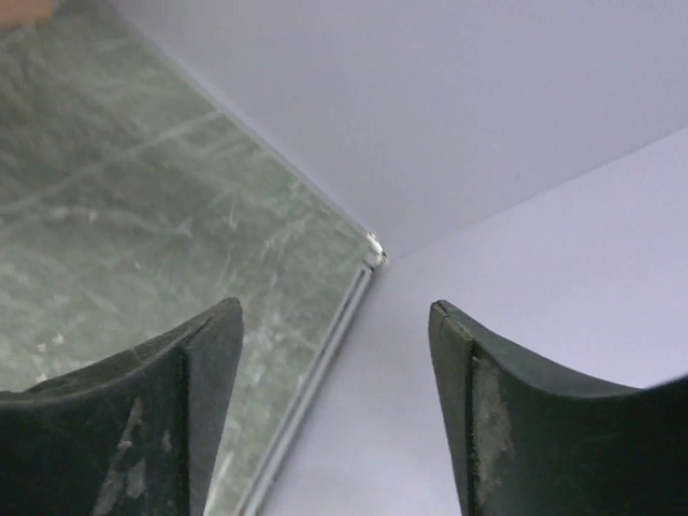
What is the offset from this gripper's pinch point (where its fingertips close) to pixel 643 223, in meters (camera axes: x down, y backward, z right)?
(-0.046, -0.229, 0.266)

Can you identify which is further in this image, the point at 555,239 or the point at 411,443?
the point at 555,239

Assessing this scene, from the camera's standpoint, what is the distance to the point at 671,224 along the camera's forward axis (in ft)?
1.161

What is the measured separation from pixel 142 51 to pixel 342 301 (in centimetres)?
47.4

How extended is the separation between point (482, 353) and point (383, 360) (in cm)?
48.0

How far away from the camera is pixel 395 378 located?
51.2 centimetres

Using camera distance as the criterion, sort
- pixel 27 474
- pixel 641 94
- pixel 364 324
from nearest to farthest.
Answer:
pixel 27 474, pixel 641 94, pixel 364 324

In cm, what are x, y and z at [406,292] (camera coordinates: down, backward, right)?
(5.7, -63.5, 8.2)

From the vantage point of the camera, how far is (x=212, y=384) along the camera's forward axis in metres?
0.114

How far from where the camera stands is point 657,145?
1.407ft

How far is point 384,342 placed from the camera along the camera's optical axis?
1.922ft

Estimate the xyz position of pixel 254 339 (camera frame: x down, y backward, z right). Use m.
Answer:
(0.114, -0.571, -0.132)

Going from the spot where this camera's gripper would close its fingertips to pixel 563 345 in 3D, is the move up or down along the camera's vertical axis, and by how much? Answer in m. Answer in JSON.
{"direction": "down", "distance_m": 0.060}

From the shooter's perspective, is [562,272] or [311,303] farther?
[311,303]

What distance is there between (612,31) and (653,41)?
35 millimetres

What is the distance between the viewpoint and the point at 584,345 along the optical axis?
34.2 cm

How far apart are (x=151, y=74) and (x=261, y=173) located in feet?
0.681

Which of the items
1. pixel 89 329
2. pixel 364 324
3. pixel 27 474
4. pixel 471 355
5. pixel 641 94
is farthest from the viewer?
pixel 364 324

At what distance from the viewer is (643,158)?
432 millimetres

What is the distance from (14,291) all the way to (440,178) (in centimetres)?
52.2

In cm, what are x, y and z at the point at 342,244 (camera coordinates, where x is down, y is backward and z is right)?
(-1.7, -70.8, -1.6)

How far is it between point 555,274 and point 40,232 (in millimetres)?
557

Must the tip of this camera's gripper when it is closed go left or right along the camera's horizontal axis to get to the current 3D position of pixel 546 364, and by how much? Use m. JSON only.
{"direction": "right", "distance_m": 0.042}

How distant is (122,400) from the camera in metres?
0.071

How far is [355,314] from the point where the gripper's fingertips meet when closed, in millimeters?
548

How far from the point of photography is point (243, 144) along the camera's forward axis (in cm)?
65.7

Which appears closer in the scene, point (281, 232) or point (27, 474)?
point (27, 474)
